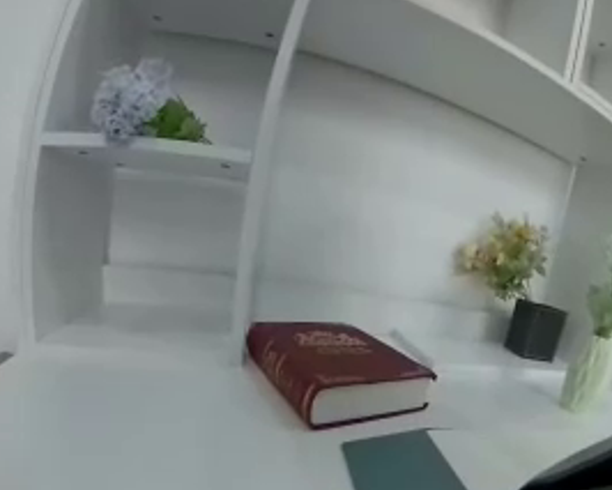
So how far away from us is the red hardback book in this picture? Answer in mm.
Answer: about 338 millimeters
